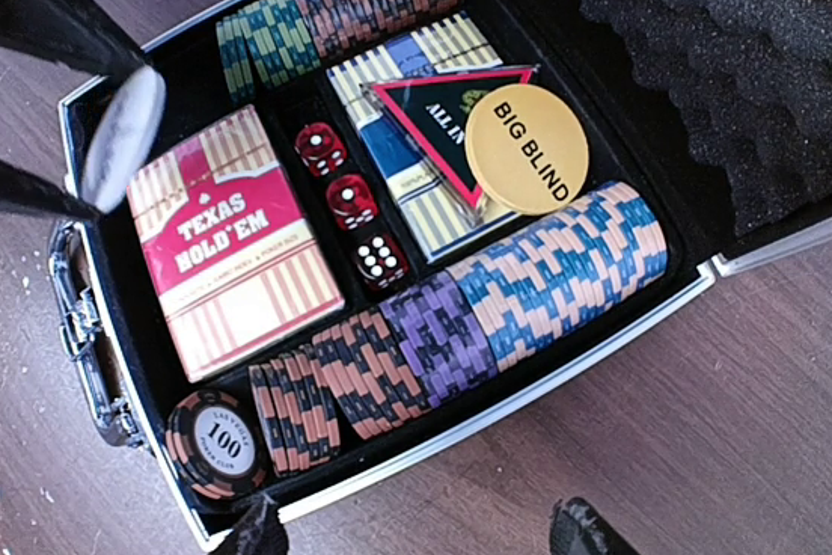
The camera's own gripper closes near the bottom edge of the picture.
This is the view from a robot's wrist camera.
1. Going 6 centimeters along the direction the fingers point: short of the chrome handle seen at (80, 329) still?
yes
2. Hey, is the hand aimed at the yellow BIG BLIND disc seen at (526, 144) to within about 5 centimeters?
no
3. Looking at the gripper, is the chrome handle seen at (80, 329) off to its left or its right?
left
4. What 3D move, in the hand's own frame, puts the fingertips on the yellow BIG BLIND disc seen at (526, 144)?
3.8 centimeters to the right, then 5.3 centimeters up, then 10.9 centimeters forward
